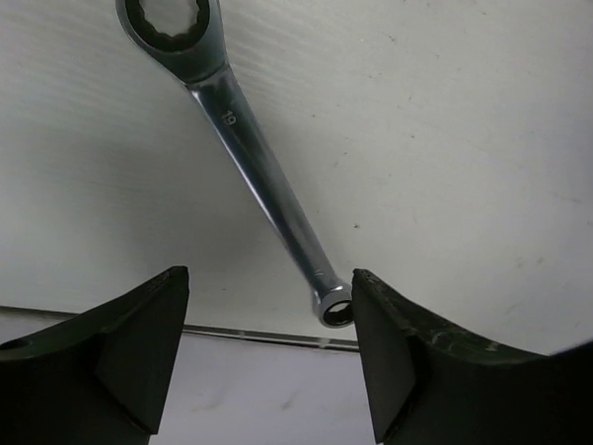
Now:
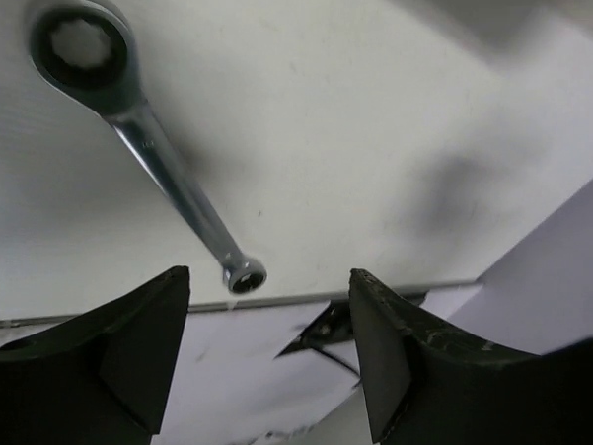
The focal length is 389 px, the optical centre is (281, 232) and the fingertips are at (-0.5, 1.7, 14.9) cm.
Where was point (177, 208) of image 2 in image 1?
[264, 205]
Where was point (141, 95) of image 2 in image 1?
[224, 59]
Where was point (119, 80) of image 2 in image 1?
[200, 39]
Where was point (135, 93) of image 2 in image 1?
[218, 56]
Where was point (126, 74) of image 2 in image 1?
[207, 32]
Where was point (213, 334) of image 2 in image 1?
[302, 377]
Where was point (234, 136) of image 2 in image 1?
[327, 123]
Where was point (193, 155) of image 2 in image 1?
[286, 146]
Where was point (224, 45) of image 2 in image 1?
[315, 11]
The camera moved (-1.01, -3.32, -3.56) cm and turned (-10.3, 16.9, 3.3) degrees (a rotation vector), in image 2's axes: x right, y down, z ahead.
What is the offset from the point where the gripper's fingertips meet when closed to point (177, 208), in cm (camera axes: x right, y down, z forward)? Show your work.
Same point in image 1: (264, 205)
Lens distortion: small
Corrected for the turn = (264, 205) rotated by (10.3, -16.9, -3.3) degrees = (137, 133)
Parallax in y = 133 − 208 = -75 px
Pixels from centre = 133 − 232 = -99 px
Depth = (focal length × move down − pixels from centre × move ahead) ÷ parallax = (389 × (-3.32) − (-99) × (-3.56)) ÷ (-75) = (-1291.48 − 352.44) ÷ (-75) = -1643.92 ÷ (-75) = 21.9 cm
Right of the camera = (x − centre x) × depth ÷ focal length = (177 − 281) × 21.9 ÷ 389 = -5.9 cm
Down from the camera = (y − centre y) × depth ÷ focal length = (208 − 232) × 21.9 ÷ 389 = -1.4 cm
From the fingertips = (right, down, depth) − fingertips = (-5.9, -1.4, 21.9) − (-0.5, 1.7, 14.9) = (-5.4, -3.1, 7.0) cm
If I closed now, would that point be between the fingertips? no
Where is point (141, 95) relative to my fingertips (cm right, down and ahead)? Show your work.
Same point in image 1: (224, 59)
Lens distortion: small
Corrected for the turn = (224, 59) rotated by (10.3, -16.9, -3.3) degrees = (68, -50)
Parallax in y = -50 − 95 = -145 px
Pixels from centre = -50 − 232 = -282 px
Depth = (focal length × move down − pixels from centre × move ahead) ÷ parallax = (389 × (-3.32) − (-282) × (-3.56)) ÷ (-145) = (-1291.48 − 1003.92) ÷ (-145) = -2295.4 ÷ (-145) = 15.8 cm
Right of the camera = (x − centre x) × depth ÷ focal length = (141 − 281) × 15.8 ÷ 389 = -5.7 cm
Down from the camera = (y − centre y) × depth ÷ focal length = (95 − 232) × 15.8 ÷ 389 = -5.6 cm
From the fingertips = (right, down, depth) − fingertips = (-5.7, -5.6, 15.8) − (-0.5, 1.7, 14.9) = (-5.2, -7.3, 0.9) cm
If I closed now, would that point be between the fingertips? no
